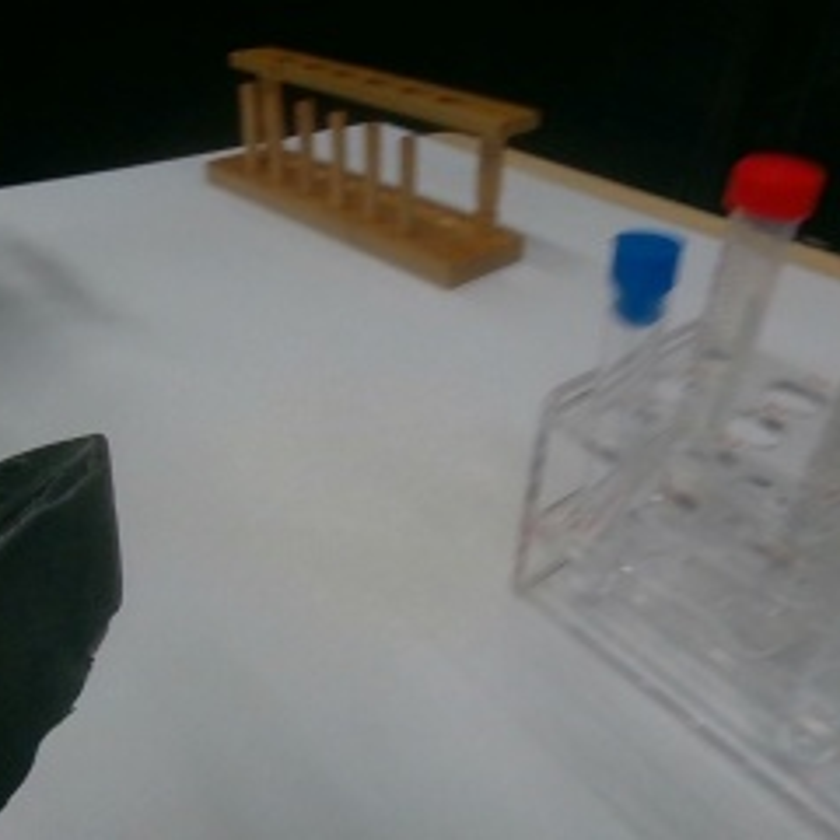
the red cap at column 778, row 180 distance to camera: 190 millimeters
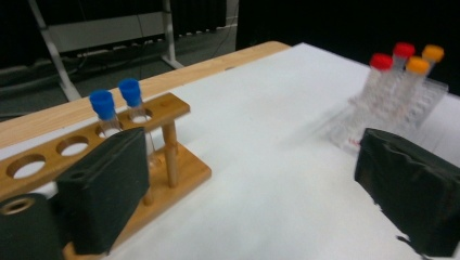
the wooden tube rack distance to camera: 239 millimeters
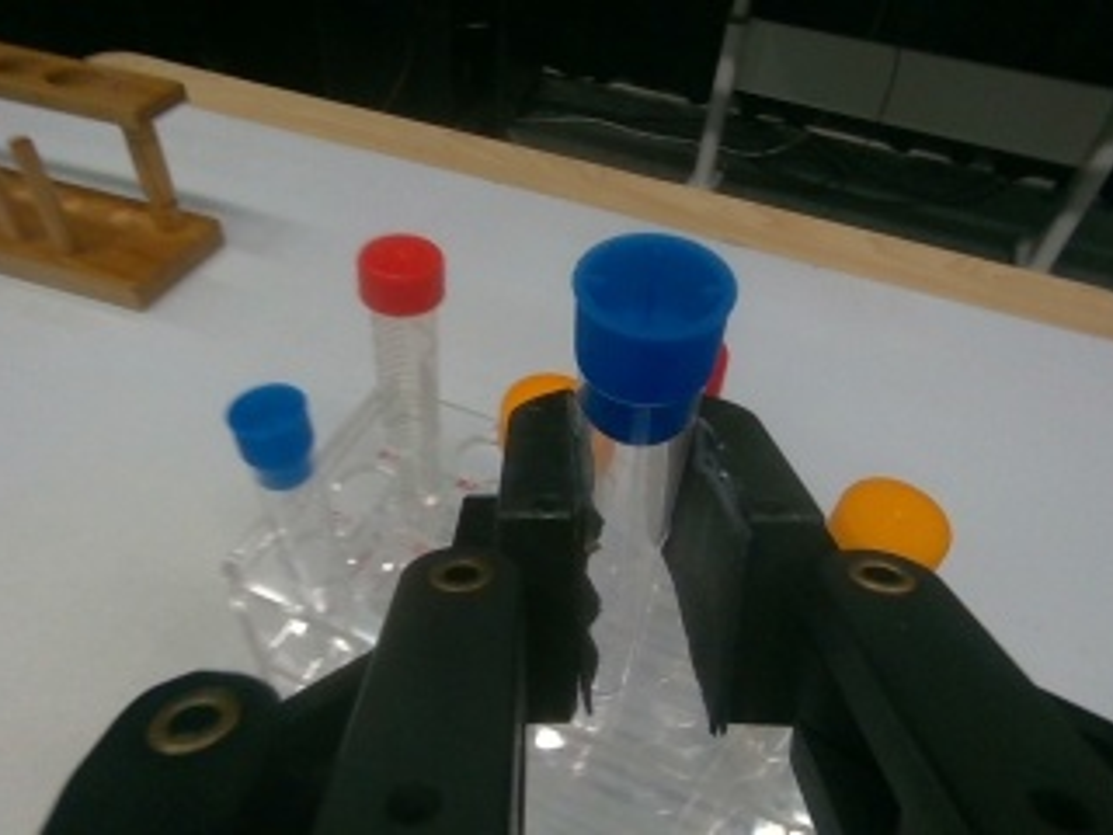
the blue cap at column 652, row 283 distance to camera: 65 millimeters
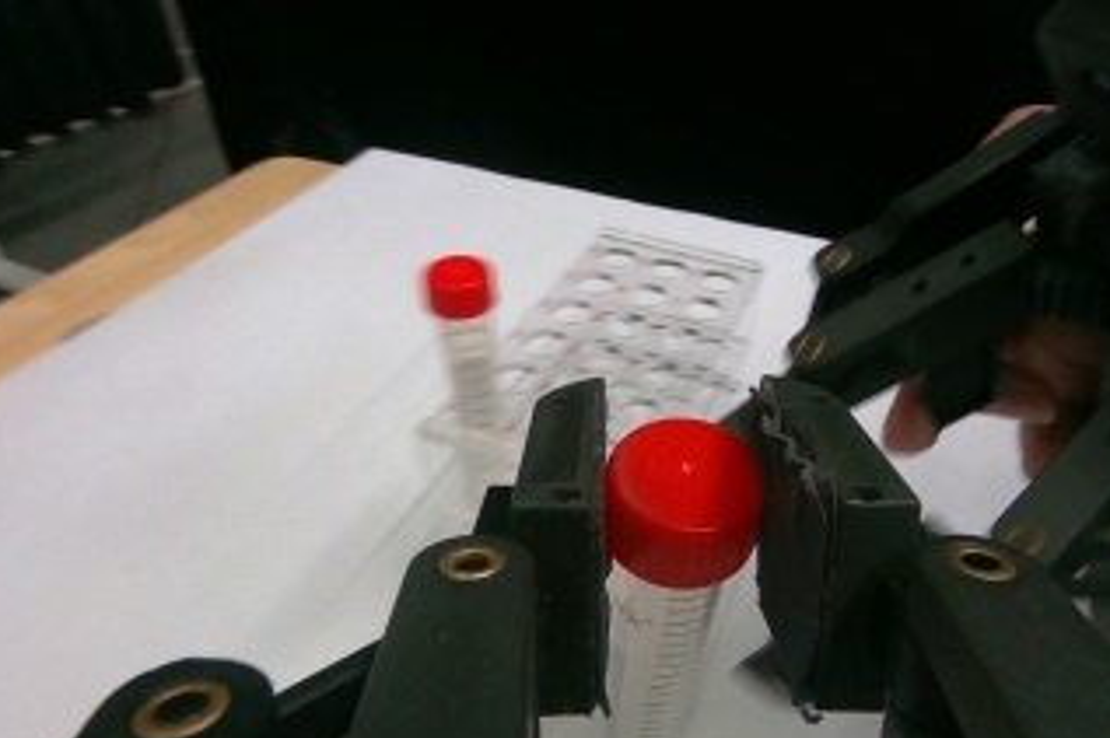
the red cap at column 456, row 278 distance to camera: 220 millimeters
